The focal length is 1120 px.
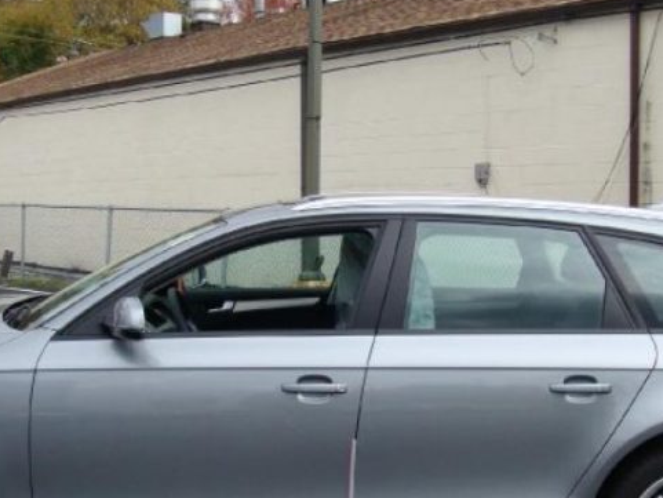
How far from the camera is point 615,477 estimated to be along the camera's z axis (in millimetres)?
4104

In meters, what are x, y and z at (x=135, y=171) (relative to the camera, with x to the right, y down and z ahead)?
(-3.64, -1.43, 20.91)

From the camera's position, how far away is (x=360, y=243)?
431 cm

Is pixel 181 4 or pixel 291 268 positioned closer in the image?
pixel 291 268

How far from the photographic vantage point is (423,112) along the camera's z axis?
48.8ft

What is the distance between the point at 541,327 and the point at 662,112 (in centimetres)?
843

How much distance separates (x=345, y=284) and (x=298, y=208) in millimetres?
347

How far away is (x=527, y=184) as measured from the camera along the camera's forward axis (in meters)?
13.5

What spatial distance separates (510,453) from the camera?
13.2ft

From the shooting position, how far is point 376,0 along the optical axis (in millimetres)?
20080

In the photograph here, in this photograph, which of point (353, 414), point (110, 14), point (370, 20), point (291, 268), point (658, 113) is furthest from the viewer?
point (110, 14)

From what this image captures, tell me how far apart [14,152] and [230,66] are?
8.30 metres

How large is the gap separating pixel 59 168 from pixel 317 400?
66.0ft

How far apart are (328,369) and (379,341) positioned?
22cm

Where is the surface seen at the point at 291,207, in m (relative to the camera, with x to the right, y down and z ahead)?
(-0.16, -0.16, 4.38)

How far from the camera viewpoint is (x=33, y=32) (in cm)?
6312

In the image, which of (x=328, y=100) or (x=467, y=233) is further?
(x=328, y=100)

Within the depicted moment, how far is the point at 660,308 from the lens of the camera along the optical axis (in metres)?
4.26

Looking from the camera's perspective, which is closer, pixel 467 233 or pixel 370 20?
pixel 467 233

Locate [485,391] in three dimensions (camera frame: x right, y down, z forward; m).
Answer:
(0.56, 0.51, 4.01)

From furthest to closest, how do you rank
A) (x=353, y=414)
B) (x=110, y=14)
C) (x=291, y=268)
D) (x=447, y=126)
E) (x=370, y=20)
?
(x=110, y=14)
(x=370, y=20)
(x=447, y=126)
(x=291, y=268)
(x=353, y=414)

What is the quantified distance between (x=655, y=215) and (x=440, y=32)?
1043 centimetres

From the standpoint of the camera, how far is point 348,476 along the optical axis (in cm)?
399
